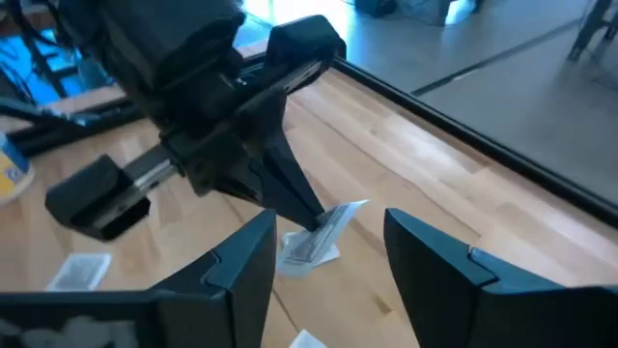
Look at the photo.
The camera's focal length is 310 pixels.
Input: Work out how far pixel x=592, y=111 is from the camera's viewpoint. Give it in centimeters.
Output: Around 193.9cm
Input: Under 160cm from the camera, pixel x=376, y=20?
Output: No
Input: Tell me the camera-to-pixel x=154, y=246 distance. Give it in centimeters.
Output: Around 37.7cm
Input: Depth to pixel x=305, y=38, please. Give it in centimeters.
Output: Around 19.2cm
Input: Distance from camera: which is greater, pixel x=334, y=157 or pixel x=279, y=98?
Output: Pixel x=334, y=157
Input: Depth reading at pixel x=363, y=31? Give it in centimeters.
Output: Around 310.3cm
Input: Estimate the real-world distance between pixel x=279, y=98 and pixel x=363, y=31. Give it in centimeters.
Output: Around 326.7cm
